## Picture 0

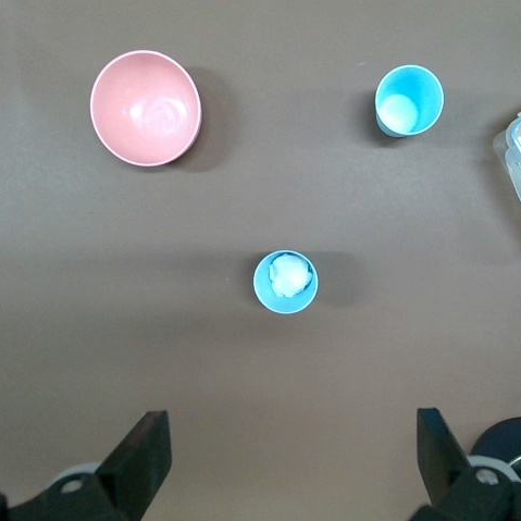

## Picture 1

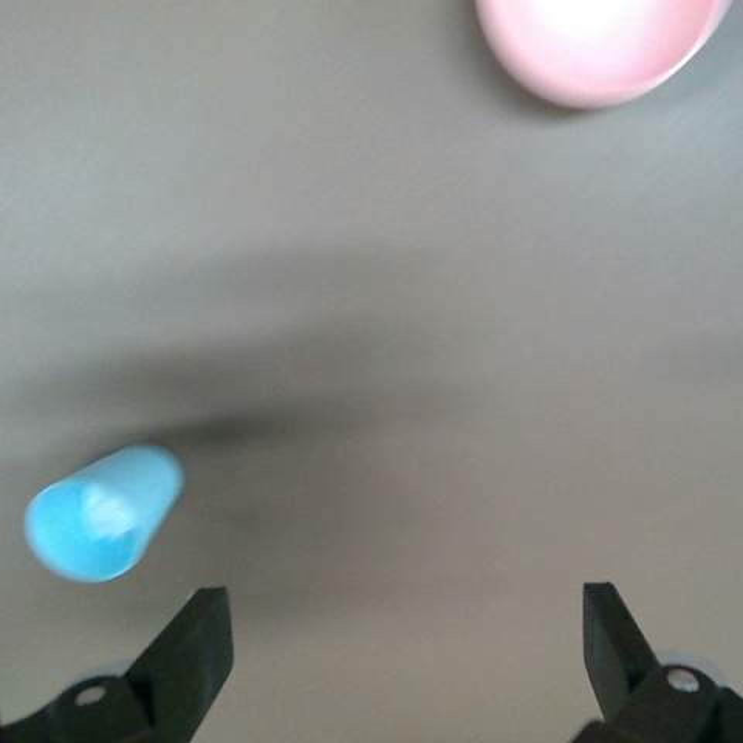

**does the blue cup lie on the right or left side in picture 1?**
left

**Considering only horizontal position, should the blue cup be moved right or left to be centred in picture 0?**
left

